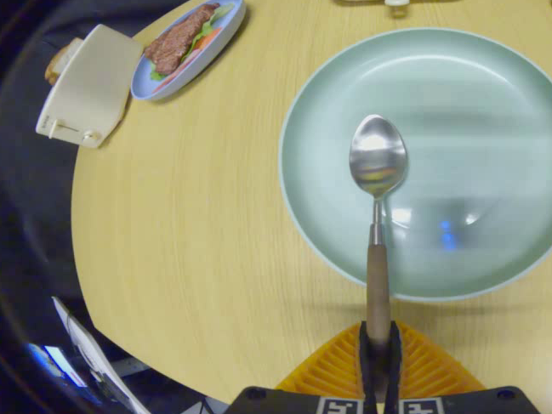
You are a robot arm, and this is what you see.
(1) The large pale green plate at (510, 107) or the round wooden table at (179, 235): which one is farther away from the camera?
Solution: round wooden table
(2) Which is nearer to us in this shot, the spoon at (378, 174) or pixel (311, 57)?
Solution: spoon at (378, 174)
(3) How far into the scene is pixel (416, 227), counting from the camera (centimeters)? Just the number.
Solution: 15.3
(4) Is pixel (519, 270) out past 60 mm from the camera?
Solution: yes
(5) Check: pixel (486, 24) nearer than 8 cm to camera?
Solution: no
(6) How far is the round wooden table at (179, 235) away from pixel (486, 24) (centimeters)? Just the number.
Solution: 37.5
